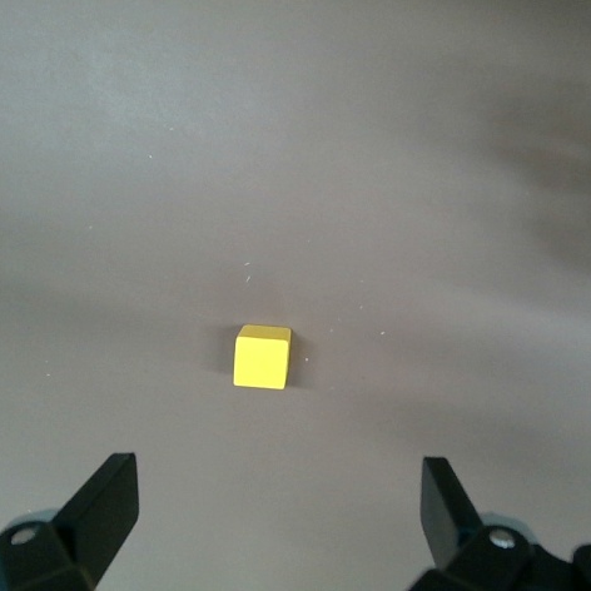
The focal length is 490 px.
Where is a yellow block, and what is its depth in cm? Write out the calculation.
Pixel: (261, 346)
Edge pixels: (259, 388), (264, 325)
Size in the image = sqrt((264 - 259)^2 + (388 - 325)^2) = 63 px
Real size ≈ 6.3 cm
Depth = focal length * real size / size in the image = 490 * 6.3 / 63 = 49.0 cm
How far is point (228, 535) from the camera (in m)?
0.555
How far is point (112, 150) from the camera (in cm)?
47.6
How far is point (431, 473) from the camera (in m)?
0.136
